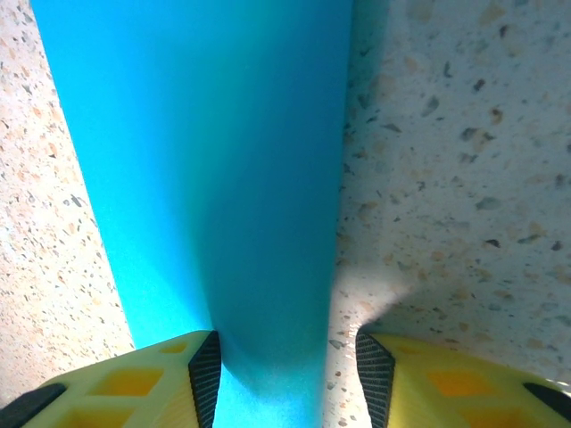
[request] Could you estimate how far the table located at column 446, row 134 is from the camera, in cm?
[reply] The camera is 6.1 centimeters from the table located at column 446, row 134.
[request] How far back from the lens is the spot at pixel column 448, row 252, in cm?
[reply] Maybe 7.0 centimeters.
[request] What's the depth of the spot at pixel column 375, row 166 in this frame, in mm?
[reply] It's roughly 69 millimeters from the lens.
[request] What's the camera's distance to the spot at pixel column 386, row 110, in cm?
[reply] Depth: 6.3 centimeters.
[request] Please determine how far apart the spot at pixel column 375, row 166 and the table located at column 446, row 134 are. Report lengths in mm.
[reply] Looks like 14 millimeters.
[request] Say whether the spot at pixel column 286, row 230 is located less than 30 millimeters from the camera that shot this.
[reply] No.
